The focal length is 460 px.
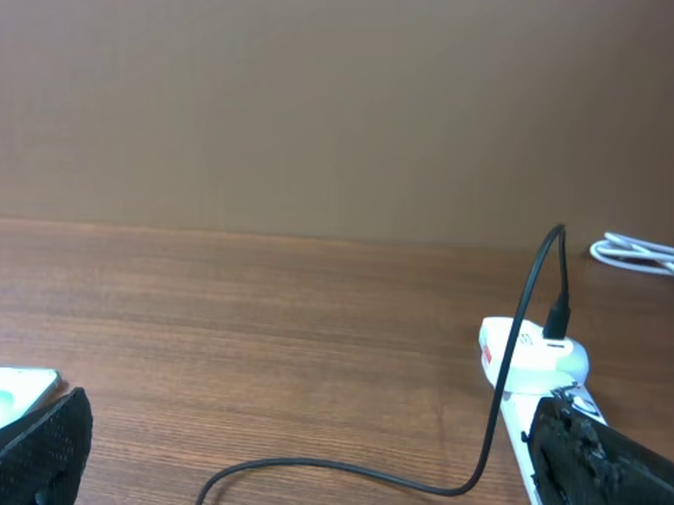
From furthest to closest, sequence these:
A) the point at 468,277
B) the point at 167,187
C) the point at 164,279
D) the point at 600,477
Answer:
the point at 167,187 → the point at 468,277 → the point at 164,279 → the point at 600,477

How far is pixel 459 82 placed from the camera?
55.0cm

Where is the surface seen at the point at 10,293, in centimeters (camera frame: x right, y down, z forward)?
(-35.2, 4.5, 46.8)

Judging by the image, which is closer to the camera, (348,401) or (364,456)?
(364,456)

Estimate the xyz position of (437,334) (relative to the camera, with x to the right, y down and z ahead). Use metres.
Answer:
(0.097, 0.080, 0.448)

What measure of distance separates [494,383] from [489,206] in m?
0.306

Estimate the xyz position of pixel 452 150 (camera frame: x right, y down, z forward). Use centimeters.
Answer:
(14.6, -13.0, 58.8)

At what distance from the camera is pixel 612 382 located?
0.400 m

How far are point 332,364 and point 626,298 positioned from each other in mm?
365

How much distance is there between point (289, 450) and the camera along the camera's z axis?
311 millimetres

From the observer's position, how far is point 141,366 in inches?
14.87

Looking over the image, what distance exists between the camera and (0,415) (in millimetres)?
314

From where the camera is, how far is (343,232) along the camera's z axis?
642 mm

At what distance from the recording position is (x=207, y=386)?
36.2 centimetres

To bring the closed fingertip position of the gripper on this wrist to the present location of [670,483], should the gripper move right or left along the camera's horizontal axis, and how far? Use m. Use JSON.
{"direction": "right", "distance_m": 0.051}

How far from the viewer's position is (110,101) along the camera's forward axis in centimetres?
57.5

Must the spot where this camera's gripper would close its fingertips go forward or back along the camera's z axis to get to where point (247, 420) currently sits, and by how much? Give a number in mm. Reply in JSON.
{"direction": "forward", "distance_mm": 240}

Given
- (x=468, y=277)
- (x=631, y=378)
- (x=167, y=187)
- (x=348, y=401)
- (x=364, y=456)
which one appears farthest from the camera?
(x=167, y=187)

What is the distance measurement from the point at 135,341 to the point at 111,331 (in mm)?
31

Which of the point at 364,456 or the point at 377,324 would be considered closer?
the point at 364,456

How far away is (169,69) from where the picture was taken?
555 mm

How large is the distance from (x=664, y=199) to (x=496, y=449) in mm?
465

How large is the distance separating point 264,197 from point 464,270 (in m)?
0.280

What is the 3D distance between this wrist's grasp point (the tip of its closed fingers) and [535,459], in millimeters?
47

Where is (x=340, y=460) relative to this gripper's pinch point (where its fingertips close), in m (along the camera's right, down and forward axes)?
(0.008, 0.106, 0.212)

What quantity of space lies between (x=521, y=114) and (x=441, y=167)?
0.112 m
